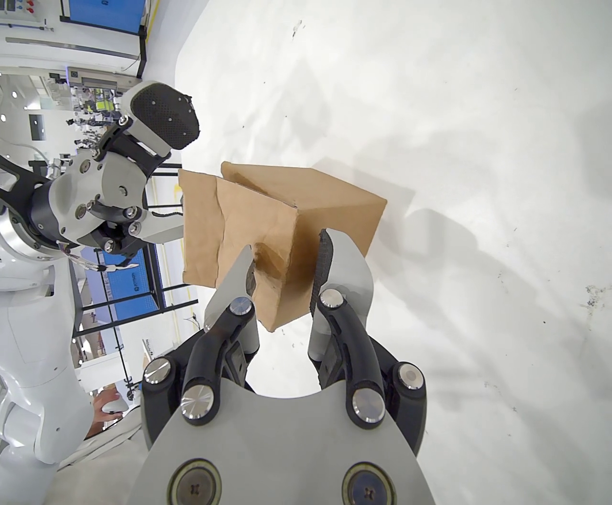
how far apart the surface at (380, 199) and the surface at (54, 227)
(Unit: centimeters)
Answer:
roughly 24.4 cm
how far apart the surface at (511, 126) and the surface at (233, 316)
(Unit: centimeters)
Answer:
roughly 14.4 cm
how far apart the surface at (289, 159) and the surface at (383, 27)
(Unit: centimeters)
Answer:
roughly 11.9 cm
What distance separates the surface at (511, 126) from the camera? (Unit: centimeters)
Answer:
roughly 9.3 cm
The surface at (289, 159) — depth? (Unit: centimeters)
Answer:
roughly 21.9 cm
